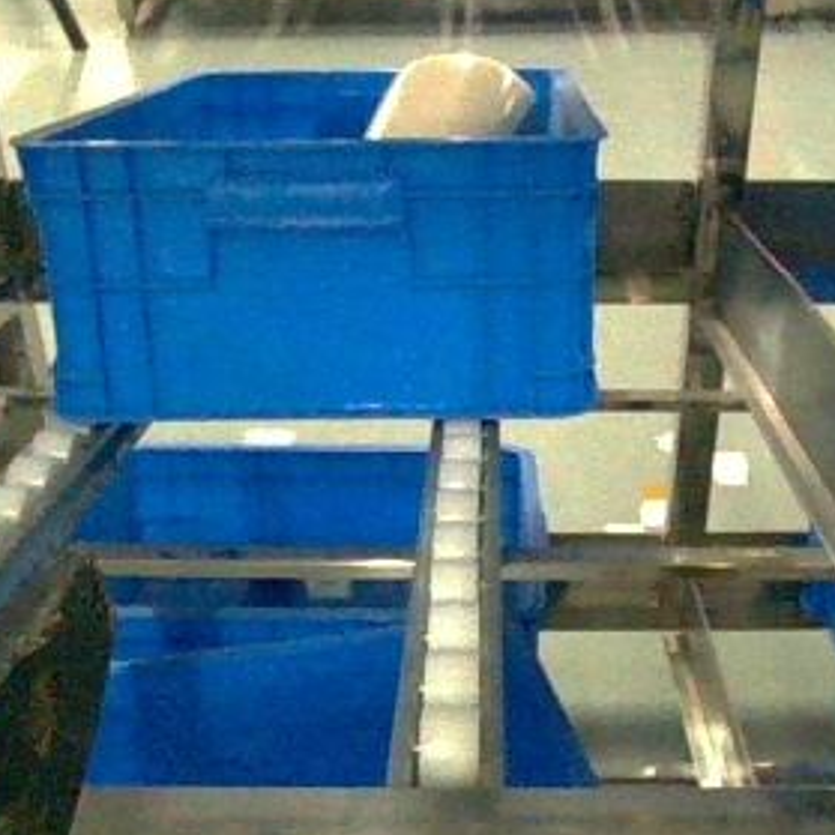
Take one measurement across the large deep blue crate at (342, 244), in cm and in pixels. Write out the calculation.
True size ≈ 29.7 cm
Endpoints: (47, 248), (592, 241)
Apparent size = √((592 − 47)² + (248 − 241)²) = 545 px
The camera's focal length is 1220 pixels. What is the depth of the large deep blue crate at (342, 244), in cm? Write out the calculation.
Depth = focal length × true size ÷ apparent size = 1220 × 29.7 ÷ 545 = 66.5 cm
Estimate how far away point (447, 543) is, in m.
0.582
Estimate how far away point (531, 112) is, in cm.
90.1
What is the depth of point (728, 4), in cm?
98.2
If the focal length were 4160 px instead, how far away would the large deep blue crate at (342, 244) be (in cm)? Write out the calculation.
Depth = focal length × true size ÷ apparent size = 4160 × 29.7 ÷ 545 = 226.7 cm
